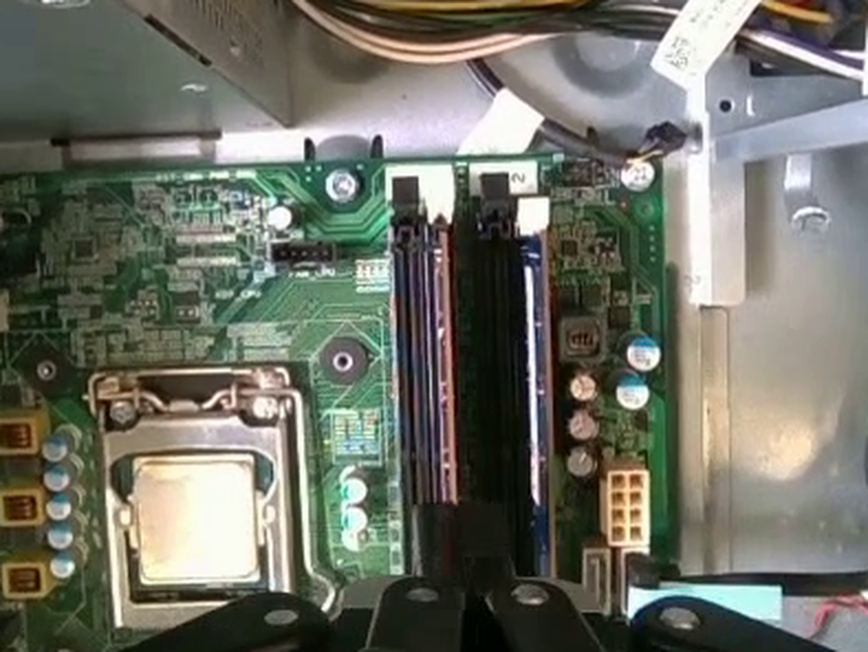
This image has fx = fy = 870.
Would the silver square processor at [194, 501] have to shift to the right or to the left to be centred horizontally in the shot? Answer: right
Is the silver square processor at [194, 501] narrow enough to be grasped by fingers that can open only to 6 cm? Answer: Yep
